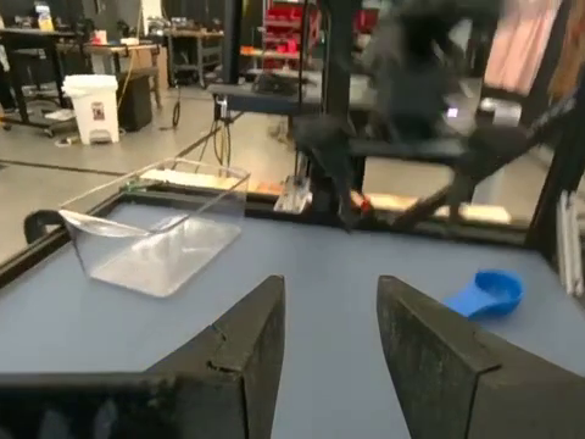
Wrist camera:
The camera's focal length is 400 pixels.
Operator: I want to know how far pixel (129, 416) is from the camera.
1: 5.7 centimetres
2: 3.6 centimetres
Robot: 2: 3.6 centimetres
Operator: I want to know how far pixel (552, 323) is from the camera.
1: 98.3 centimetres
2: 23.0 centimetres
3: 47.6 centimetres
4: 203.4 centimetres
Robot: 3: 47.6 centimetres
Operator: I want to know how far pixel (293, 267) is from the camera.
1: 55.6 centimetres
2: 96.3 centimetres
Robot: 1: 55.6 centimetres
Operator: I want to know how far pixel (118, 289) is from the camera.
1: 48.9 centimetres
2: 34.5 centimetres
3: 24.4 centimetres
Robot: 1: 48.9 centimetres
Operator: I want to know how far pixel (558, 231) is from the camera.
1: 34.4 centimetres
2: 172.7 centimetres
3: 58.9 centimetres
4: 100.9 centimetres
Robot: 3: 58.9 centimetres
Operator: I want to know how far pixel (184, 85) is from the camera.
1: 2486.1 centimetres
2: 1167.5 centimetres
3: 548.3 centimetres
Robot: 3: 548.3 centimetres
Operator: Let me know whether pixel (445, 288) is farther from the camera than 20 centimetres.
1: Yes
2: No
Robot: 1: Yes
Operator: Quick check: how far is pixel (118, 289) from pixel (558, 231)?
1: 63.1 centimetres
2: 109.4 centimetres
Robot: 1: 63.1 centimetres
